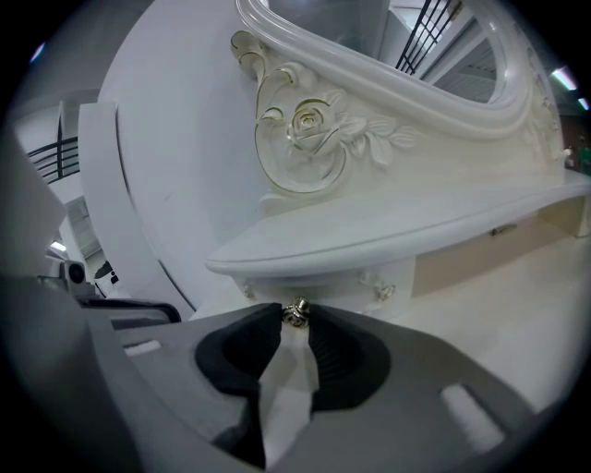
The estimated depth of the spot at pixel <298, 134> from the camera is 141 mm.
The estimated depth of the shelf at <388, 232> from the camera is 59 mm.
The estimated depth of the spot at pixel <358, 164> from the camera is 154 mm.
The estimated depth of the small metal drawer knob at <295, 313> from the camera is 101 mm.
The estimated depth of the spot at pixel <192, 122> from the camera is 221 mm.
